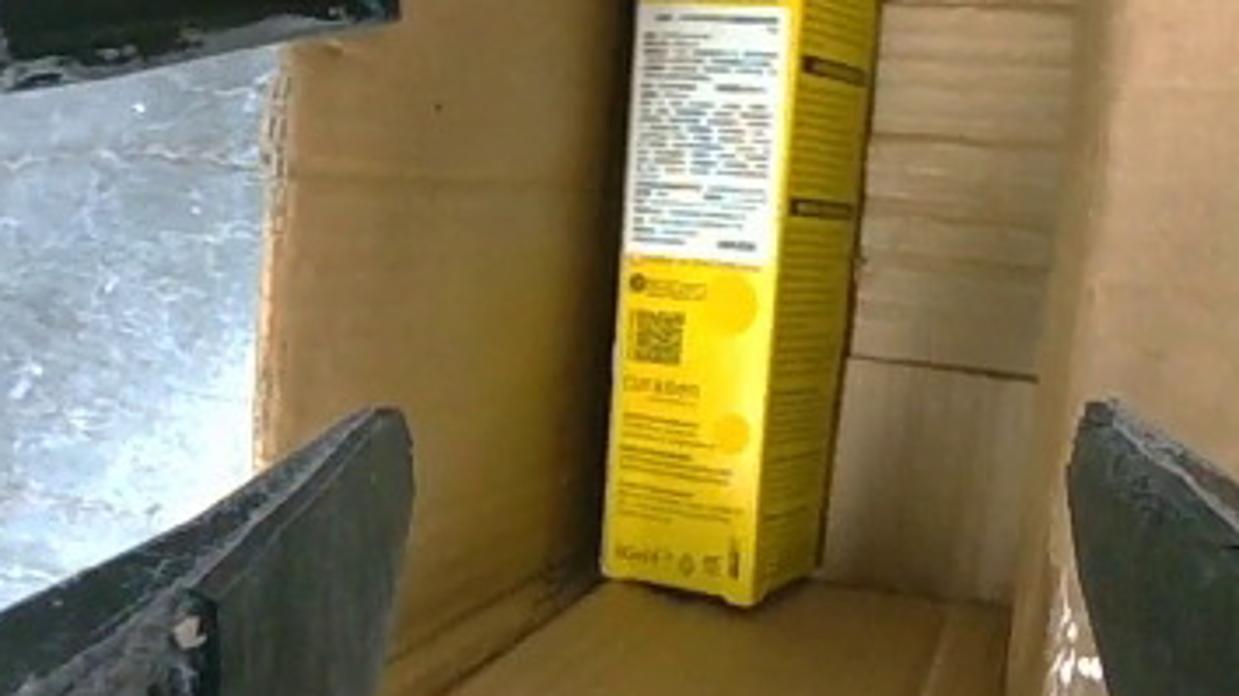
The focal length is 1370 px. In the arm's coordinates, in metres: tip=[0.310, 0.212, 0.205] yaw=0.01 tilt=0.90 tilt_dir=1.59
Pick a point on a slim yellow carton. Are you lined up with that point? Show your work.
Slim yellow carton: pixel (736, 239)
Going straight down, the gripper lands at: (743, 376)
Error right in the image: about -0.001 m
Error up in the image: about 0.029 m
Image right, in the arm's axes = (cos(yaw), sin(yaw)) = (cos(0.01), sin(0.01)) = (1.000, 0.010)
Image up, in the arm's axes = (-sin(yaw), cos(yaw)) = (-0.010, 1.000)
Move = error right * image right + error up * image up = -0.001 * (1.000, 0.010) + 0.029 * (-0.010, 1.000) = (-0.001, 0.029) m
Goal = tip + move = (0.310, 0.212) + (-0.001, 0.029) = (0.309, 0.241) m
Length of the move = sqrt((-0.001)^2 + 0.029^2) = 0.029 m
Lined up (within 0.02 m)? 0.029 >= 0.02, so no
